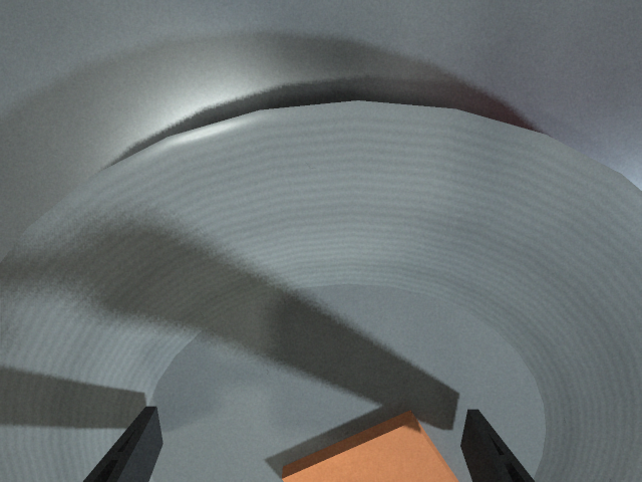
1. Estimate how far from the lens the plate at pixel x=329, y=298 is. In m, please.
Close to 0.131 m.
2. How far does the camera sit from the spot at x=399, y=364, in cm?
Looks like 14.1 cm.
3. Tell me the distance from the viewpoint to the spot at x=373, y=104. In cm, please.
9.5 cm or so.
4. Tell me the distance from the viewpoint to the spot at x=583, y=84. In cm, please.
Roughly 11.1 cm.
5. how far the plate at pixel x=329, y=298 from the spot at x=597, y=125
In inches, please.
Roughly 3.5 in in a straight line.
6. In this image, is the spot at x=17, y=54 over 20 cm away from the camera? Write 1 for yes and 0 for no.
0
